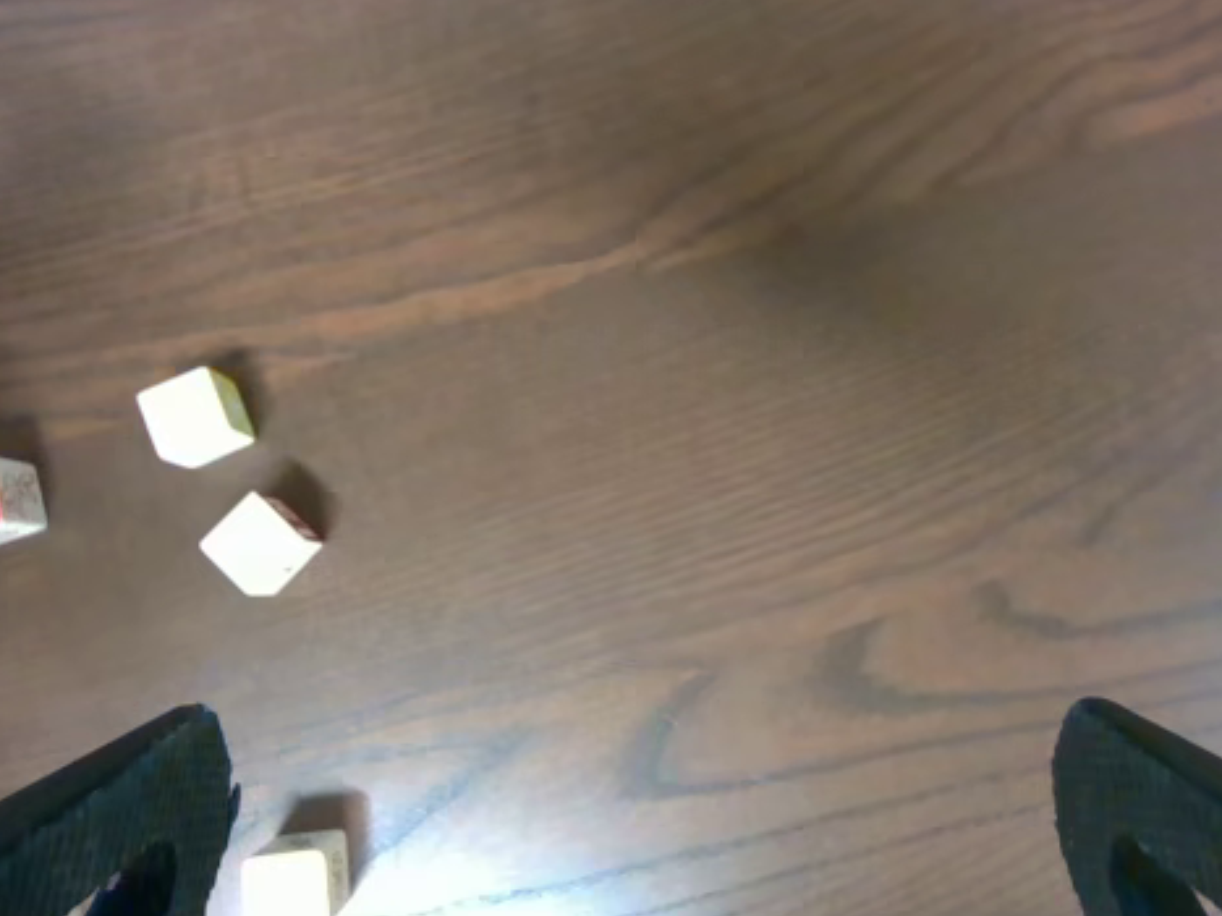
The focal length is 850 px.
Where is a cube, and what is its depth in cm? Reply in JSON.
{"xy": [197, 420], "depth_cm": 34.7}
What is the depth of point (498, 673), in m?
0.364
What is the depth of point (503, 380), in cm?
38.4
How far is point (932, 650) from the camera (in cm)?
37.1
